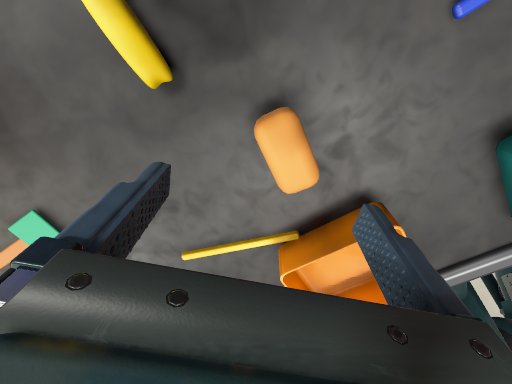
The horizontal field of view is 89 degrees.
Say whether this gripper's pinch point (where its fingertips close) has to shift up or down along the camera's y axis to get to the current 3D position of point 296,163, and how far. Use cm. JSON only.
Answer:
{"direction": "up", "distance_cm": 2.9}

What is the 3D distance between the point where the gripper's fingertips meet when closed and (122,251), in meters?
0.08

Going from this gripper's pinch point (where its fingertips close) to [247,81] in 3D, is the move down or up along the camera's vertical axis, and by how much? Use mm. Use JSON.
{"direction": "up", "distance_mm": 102}

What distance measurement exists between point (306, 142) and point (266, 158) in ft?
0.12

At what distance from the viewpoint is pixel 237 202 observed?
29.1 cm

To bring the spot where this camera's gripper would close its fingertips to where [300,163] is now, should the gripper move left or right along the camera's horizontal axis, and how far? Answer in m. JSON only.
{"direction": "right", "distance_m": 0.033}

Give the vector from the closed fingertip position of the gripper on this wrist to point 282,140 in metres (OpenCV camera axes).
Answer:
(0.016, -0.047, 0.068)

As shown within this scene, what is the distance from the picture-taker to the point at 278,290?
0.210 feet

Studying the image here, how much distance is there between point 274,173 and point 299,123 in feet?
0.16

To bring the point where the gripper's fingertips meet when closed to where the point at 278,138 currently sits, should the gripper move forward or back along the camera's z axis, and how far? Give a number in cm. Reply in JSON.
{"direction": "forward", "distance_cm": 6.8}

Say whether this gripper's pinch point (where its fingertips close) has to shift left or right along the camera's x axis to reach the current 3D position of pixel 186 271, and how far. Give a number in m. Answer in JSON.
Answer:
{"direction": "left", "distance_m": 0.023}

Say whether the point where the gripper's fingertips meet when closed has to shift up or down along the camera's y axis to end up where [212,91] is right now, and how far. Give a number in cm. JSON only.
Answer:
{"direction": "up", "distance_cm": 9.5}

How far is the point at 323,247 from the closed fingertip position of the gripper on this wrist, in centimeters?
14.2

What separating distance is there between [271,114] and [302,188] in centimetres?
7.3

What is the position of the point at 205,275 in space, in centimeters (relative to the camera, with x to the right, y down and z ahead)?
(-1.2, 2.0, 6.4)

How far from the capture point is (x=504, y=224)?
11.51 inches

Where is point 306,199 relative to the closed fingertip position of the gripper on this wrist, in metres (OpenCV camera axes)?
(0.049, 0.004, 0.134)

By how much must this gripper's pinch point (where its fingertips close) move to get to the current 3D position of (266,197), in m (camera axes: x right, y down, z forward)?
(0.006, 0.002, 0.134)

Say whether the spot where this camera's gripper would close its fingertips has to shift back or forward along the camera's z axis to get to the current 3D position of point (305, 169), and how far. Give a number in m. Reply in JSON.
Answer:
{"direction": "forward", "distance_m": 0.080}

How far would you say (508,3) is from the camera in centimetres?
20.1
